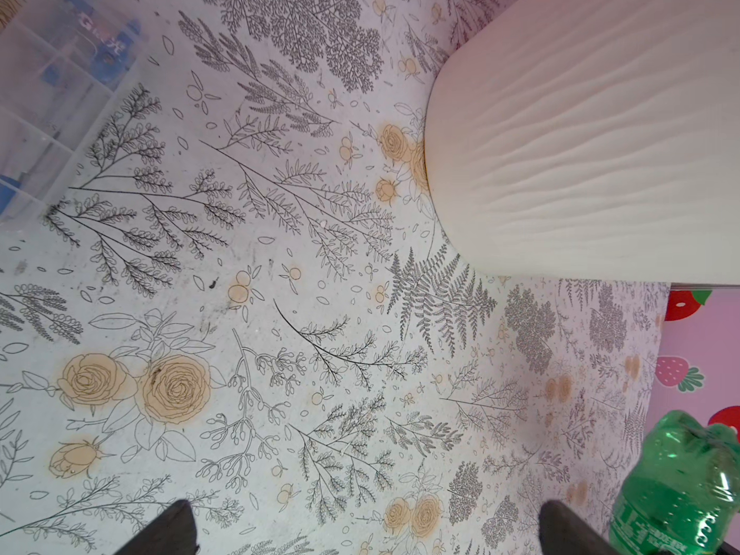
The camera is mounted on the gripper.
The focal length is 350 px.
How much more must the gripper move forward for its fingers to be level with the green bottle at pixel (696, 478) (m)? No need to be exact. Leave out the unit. 0.10
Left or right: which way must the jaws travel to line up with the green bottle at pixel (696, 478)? right
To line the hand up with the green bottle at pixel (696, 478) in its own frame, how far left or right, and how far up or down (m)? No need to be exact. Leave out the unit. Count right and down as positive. 0.22, 0.11
